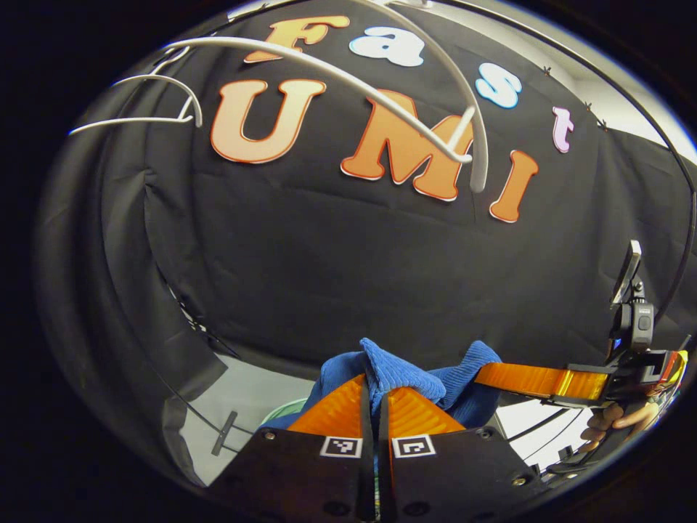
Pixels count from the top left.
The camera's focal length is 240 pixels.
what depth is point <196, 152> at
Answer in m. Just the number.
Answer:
0.539
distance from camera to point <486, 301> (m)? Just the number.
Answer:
0.759
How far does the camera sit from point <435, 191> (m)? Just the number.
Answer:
0.575
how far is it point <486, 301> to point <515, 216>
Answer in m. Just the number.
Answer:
0.381
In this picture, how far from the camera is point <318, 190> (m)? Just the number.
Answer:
0.583
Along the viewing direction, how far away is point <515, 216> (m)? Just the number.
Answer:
0.607
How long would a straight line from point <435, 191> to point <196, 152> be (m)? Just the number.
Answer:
0.748
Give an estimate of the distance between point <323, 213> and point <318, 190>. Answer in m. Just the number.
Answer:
0.072
